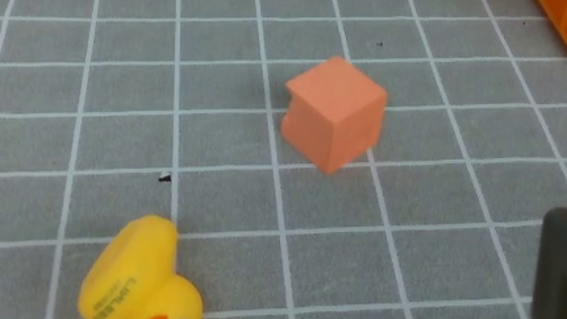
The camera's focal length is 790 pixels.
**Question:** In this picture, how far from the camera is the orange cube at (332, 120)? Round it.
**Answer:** Roughly 37 cm

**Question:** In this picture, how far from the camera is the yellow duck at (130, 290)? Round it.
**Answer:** Roughly 30 cm

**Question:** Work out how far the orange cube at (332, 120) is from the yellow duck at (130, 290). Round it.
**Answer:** Roughly 12 cm

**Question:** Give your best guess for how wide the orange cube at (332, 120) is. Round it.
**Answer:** Roughly 5 cm

